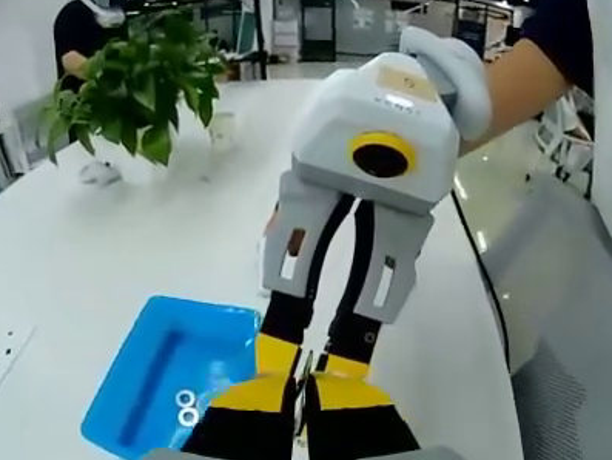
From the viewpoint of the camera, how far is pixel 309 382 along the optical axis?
0.110 m

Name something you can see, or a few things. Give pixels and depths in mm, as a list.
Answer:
- potted plant (139, 88): 438 mm

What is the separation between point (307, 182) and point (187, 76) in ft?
1.514

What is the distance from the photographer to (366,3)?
16.831 feet

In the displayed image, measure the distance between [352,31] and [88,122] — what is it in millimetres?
6408

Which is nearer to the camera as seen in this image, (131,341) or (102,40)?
(131,341)

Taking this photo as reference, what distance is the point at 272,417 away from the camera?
0.255 ft

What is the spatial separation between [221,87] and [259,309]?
1.489 m

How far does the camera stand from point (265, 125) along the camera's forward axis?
36.29 inches

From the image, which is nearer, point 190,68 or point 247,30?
point 190,68

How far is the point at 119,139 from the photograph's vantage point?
0.458 meters

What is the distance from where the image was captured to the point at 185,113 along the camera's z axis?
109.8 cm

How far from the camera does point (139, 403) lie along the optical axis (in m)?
0.247

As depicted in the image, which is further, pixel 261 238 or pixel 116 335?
pixel 261 238

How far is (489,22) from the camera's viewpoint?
4.618 meters

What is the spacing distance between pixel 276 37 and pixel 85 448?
23.058 feet

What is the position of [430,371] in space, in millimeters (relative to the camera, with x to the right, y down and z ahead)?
(125, 141, 286)

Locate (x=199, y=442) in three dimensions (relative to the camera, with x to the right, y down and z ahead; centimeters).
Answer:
(-2.5, 5.0, 6.2)
